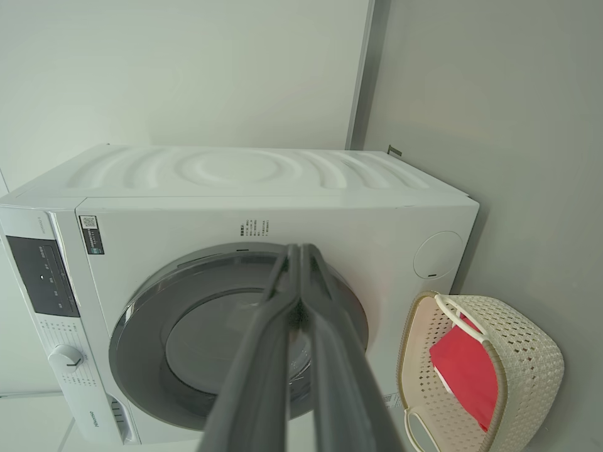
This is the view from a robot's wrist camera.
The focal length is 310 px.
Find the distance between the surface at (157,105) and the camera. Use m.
Around 0.762 meters.
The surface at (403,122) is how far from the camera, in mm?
The surface at (403,122) sits about 635 millimeters away.
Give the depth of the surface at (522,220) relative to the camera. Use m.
About 0.415 meters.
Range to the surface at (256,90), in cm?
Estimated at 79.8 centimeters.
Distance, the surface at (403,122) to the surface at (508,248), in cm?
The distance is about 32.3 centimeters.
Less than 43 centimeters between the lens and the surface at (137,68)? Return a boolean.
false
